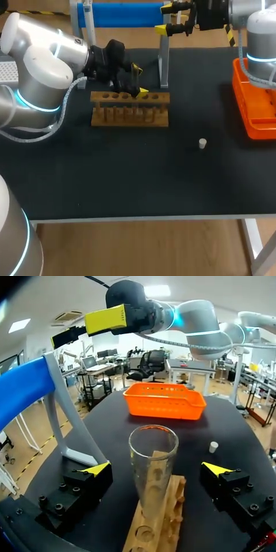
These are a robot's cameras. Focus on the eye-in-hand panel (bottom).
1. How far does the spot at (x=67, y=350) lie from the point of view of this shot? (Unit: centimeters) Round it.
203
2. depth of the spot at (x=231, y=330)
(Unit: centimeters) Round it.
23
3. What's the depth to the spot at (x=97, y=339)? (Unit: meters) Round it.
5.13
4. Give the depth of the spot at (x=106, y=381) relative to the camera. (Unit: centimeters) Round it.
262
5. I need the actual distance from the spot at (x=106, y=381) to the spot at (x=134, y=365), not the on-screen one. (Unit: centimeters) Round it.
158
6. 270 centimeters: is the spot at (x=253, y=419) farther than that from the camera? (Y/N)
N
